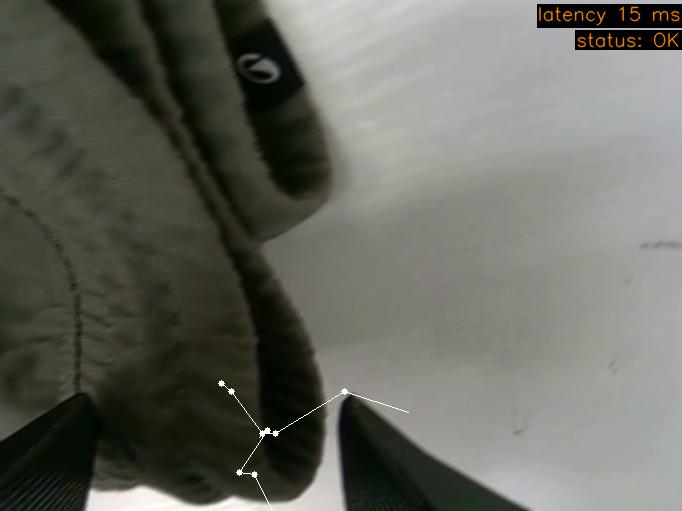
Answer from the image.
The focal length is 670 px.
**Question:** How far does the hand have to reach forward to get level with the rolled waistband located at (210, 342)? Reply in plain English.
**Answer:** Approximately 0.011 m.

